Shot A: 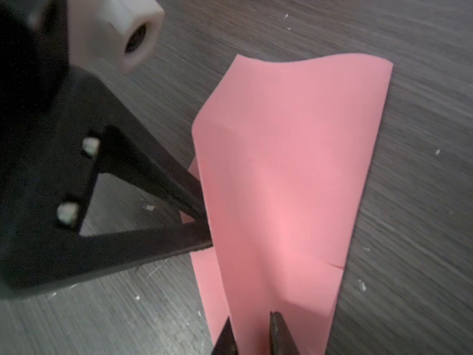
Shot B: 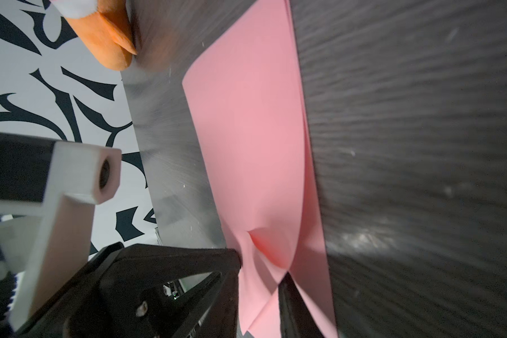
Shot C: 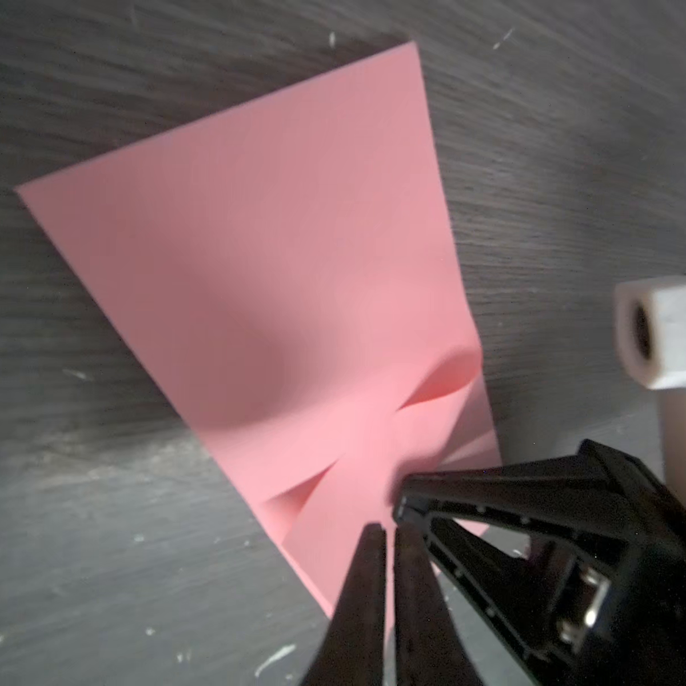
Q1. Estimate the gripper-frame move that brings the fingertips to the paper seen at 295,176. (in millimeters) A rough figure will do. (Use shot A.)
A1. 22 mm right, 45 mm up, 47 mm forward

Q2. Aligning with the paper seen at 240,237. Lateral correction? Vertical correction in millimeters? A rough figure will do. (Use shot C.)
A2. 36 mm left, 63 mm up

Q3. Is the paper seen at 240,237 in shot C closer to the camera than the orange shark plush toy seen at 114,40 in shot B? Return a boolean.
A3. true

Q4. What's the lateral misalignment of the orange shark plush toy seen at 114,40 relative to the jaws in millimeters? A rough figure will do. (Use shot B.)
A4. 184 mm left

